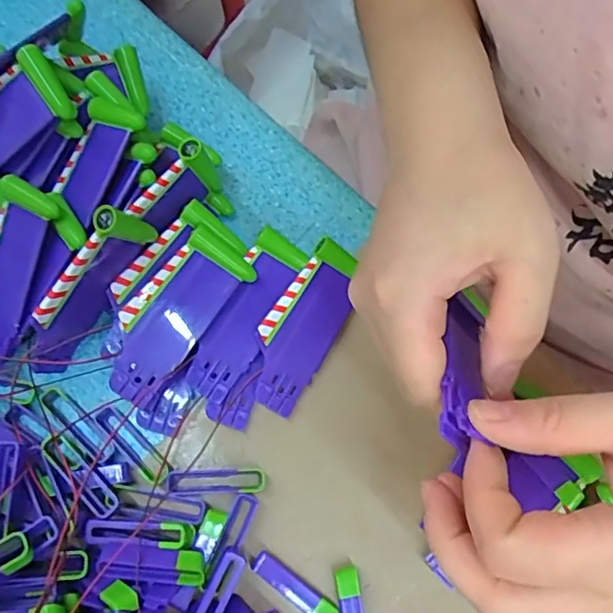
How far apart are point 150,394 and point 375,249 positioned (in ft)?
0.456

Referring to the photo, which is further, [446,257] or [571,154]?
[571,154]

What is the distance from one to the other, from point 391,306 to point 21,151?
0.201 m

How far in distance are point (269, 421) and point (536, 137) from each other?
0.183m

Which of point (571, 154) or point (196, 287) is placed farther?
point (196, 287)

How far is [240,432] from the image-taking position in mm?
285

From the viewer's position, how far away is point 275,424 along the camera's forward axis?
0.947 feet

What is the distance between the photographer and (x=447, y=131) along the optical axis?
223mm

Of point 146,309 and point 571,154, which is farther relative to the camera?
point 146,309

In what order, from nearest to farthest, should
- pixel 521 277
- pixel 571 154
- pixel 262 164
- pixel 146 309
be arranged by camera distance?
pixel 521 277 → pixel 571 154 → pixel 146 309 → pixel 262 164

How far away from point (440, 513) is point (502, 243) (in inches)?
3.82

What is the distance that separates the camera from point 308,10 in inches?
31.18

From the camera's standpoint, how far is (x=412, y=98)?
0.236 meters

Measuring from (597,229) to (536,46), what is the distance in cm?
10.1

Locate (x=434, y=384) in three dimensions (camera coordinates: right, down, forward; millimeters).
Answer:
(48, 29, 212)

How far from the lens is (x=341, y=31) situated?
2.663 ft

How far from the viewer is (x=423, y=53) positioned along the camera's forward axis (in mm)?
248

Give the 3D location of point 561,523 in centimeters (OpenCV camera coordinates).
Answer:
(7.8, 6.6, 17.2)

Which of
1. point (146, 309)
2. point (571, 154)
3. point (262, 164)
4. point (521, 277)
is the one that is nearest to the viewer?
point (521, 277)

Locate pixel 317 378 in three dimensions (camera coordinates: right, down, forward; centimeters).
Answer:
(0.6, 3.8, 29.6)

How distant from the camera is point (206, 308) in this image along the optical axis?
0.286m

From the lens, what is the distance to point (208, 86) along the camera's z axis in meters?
0.343

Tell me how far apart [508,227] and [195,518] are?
191 mm
